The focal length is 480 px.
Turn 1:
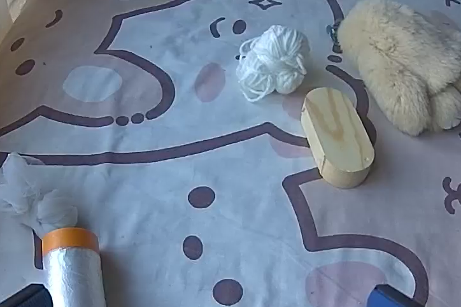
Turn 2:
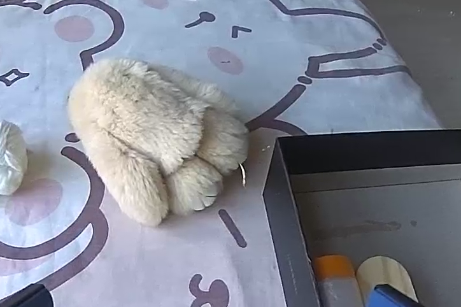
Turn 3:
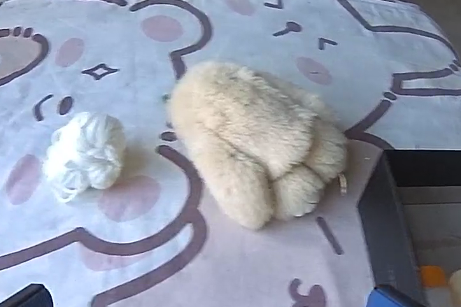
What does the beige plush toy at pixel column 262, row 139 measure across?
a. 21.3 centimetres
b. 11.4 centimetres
b
